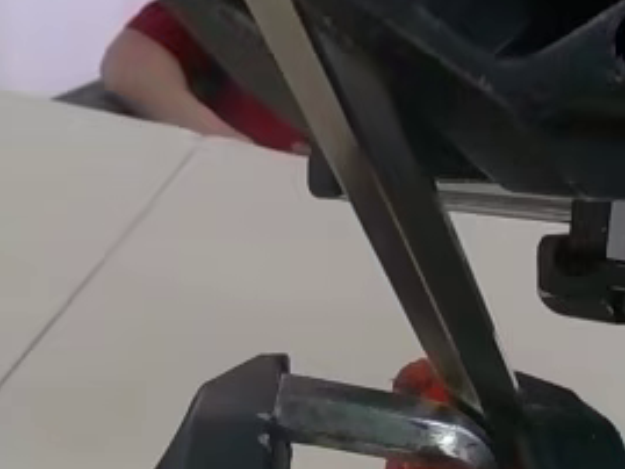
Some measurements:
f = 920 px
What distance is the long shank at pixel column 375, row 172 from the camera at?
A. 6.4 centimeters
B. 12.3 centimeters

A.

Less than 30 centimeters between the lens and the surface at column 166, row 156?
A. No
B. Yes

A.

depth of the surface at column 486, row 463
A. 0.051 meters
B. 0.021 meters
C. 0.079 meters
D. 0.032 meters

C.

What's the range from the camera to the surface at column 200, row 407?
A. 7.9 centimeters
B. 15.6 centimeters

A.

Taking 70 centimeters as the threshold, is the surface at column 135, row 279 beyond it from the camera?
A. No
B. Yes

A.

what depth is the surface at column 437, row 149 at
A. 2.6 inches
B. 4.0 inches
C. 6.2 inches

A.

